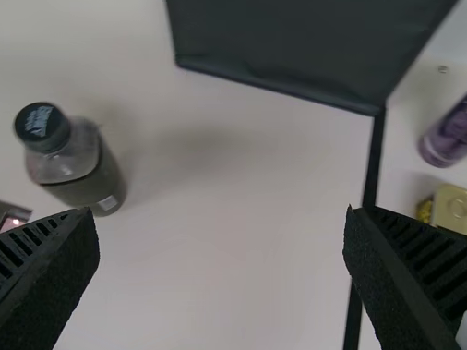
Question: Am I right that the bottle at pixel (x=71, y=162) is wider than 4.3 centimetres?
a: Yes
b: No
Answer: a

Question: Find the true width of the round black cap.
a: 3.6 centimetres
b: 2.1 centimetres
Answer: a

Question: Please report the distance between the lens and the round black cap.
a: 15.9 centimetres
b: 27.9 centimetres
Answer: b

